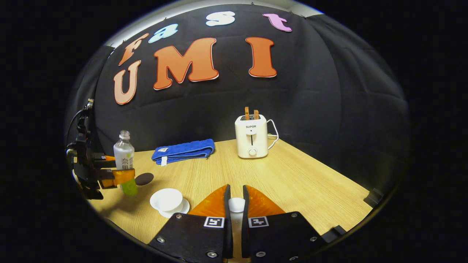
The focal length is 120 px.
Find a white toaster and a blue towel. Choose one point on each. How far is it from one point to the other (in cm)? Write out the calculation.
White toaster: at (251, 128), depth ≈ 43.5 cm
Blue towel: at (197, 149), depth ≈ 57.0 cm
Difference across the image ≈ 27.2 cm
Depth difference = 57.0 − 43.5 = 13.5 cm
Total distance = √(difference across the image² + depth difference²) = √(27.2² + 13.5²) = 30.4 cm
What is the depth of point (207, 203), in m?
0.096
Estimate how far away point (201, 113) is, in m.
0.645
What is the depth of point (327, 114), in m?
0.553
